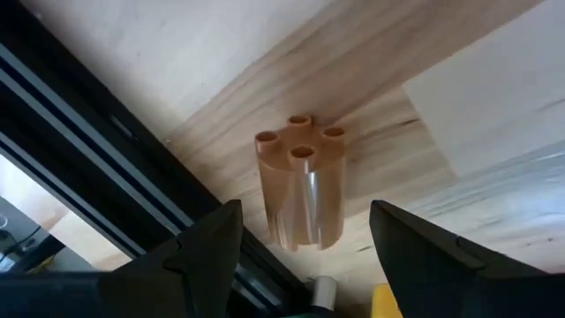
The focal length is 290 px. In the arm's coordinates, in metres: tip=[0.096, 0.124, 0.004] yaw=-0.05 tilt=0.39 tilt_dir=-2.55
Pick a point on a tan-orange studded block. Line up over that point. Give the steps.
Tan-orange studded block: pixel (300, 180)
Spot straight below the gripper: (310, 211)
Offset right in the picture ≈ -0.002 m
Offset up in the picture ≈ 0.021 m
Picture right, in the arm's axes = (cos(yaw), sin(yaw)) = (cos(-0.05), sin(-0.05)) = (0.999, -0.050)
Picture up, in the arm's axes = (-sin(yaw), cos(yaw)) = (0.050, 0.999)
Move = offset right * picture right + offset up * picture up = -0.002 * (0.999, -0.050) + 0.021 * (0.050, 0.999) = (-0.001, 0.021) m
New position = tip + move = (0.096, 0.124) + (-0.001, 0.021) = (0.095, 0.145) m
Distance to move = sqrt((-0.001)^2 + 0.021^2) = 0.021 m
Lined up before the move (within 0.02 m)? 0.021 >= 0.02, so no
